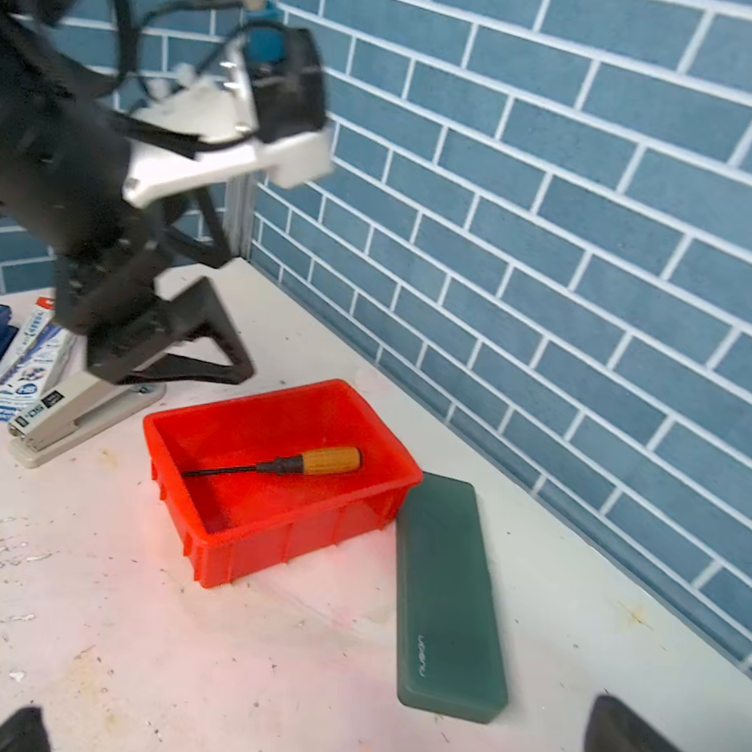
<question>What is the length of the dark green case at <452, 682> at its widest or tallest, whichever is longer?
1. 381 mm 2. 197 mm</question>
<answer>2</answer>
<question>which one is more distant the small box at <37, 356> or the dark green case at <452, 682>
1. the small box 2. the dark green case</question>
<answer>1</answer>
